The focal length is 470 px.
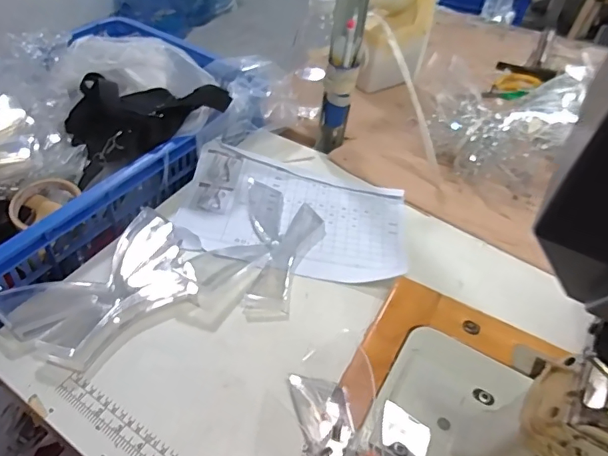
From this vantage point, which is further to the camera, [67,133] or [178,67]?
[178,67]

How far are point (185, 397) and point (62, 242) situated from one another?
0.832ft

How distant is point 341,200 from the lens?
0.667m

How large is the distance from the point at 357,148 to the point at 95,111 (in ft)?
1.301

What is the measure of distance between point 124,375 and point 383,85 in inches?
26.83

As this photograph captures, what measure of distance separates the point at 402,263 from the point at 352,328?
0.381ft

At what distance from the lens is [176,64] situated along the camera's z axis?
0.732 meters

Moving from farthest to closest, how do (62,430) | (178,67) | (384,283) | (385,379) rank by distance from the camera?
(178,67) > (384,283) > (385,379) > (62,430)

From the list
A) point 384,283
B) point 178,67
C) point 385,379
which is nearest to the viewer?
point 385,379

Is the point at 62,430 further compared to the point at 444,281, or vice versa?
the point at 444,281

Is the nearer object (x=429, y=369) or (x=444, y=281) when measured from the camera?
(x=429, y=369)

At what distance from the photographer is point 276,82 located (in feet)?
2.466

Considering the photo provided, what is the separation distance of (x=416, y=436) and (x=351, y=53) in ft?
1.500

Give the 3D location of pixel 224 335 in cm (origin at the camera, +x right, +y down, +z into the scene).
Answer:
(-8.6, 11.3, 49.8)

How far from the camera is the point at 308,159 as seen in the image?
2.414ft

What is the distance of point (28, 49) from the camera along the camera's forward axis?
578 millimetres

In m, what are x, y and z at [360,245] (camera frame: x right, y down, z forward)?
(0.067, 0.021, 0.616)

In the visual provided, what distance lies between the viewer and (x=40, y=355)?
0.439 metres

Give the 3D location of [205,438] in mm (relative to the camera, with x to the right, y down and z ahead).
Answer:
(-89, 186, 418)

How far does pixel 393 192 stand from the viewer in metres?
0.691

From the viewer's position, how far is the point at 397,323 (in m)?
0.513

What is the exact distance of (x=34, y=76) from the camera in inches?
25.79

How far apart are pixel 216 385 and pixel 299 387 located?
0.079 m
